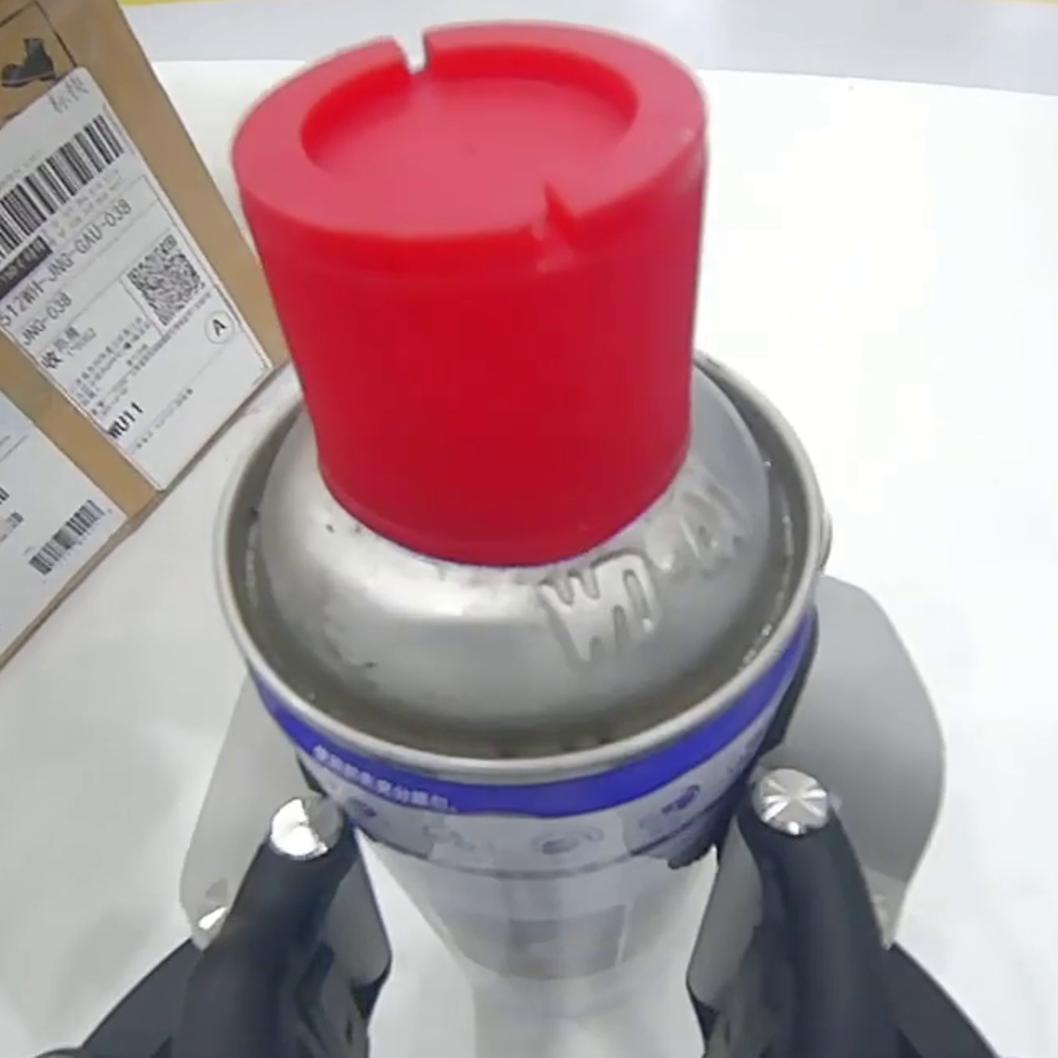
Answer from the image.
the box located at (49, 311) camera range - 25 centimeters.
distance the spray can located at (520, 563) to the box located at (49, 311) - 27 centimeters.
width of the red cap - 3 centimeters.
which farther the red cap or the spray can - The spray can.
